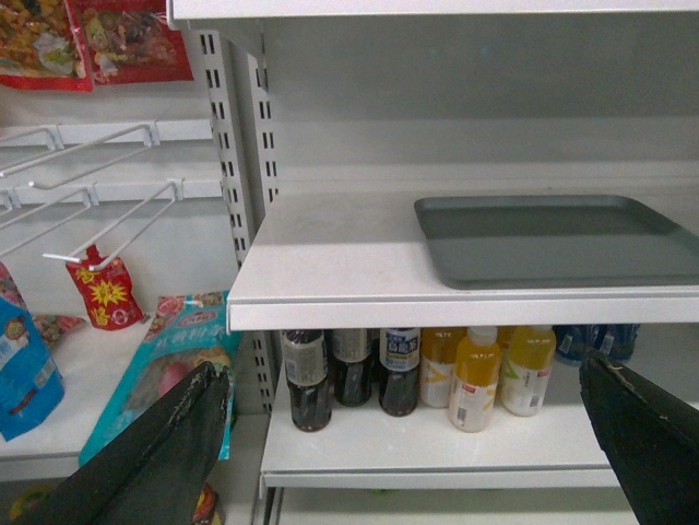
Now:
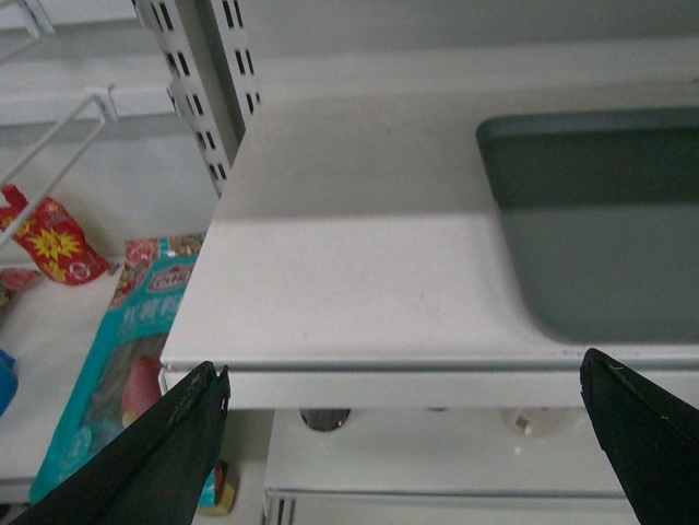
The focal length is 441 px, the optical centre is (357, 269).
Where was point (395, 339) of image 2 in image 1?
[365, 289]
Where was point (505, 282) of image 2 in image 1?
[428, 267]
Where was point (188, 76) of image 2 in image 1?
[232, 176]
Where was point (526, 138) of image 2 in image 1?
[446, 210]
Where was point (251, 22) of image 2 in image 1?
[279, 145]
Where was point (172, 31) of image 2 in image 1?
[228, 149]
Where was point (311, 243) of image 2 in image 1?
[315, 254]
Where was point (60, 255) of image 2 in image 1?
[110, 302]
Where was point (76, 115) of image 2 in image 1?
[157, 195]
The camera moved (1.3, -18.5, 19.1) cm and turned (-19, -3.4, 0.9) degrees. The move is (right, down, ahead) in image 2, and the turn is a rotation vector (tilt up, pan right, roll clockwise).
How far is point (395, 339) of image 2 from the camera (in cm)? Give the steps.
In image 1: (365, 289)
Lens distortion: small
With the camera's turn undone = (365, 289) rotated by (19, 3.4, -0.9) degrees = (391, 139)
Disparity in y = 139 - 339 = -200 px
Pixels from centre = 139 - 269 = -130 px
Depth = (focal length × move down - pixels from centre × move ahead) / disparity = (441 × (-18.5) - (-130) × 19.1) / (-200) = (-8158.5 - (-2483)) / (-200) = -5675.5 / (-200) = 28.4 cm
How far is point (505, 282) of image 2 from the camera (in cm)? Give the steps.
In image 1: (428, 267)
Lens distortion: small
With the camera's turn undone = (428, 267) rotated by (19, 3.4, -0.9) degrees = (459, 112)
Disparity in y = 112 - 282 = -170 px
Pixels from centre = 112 - 269 = -157 px
Depth = (focal length × move down - pixels from centre × move ahead) / disparity = (441 × (-18.5) - (-157) × 19.1) / (-170) = (-8158.5 - (-2998.7)) / (-170) = -5159.8 / (-170) = 30.4 cm
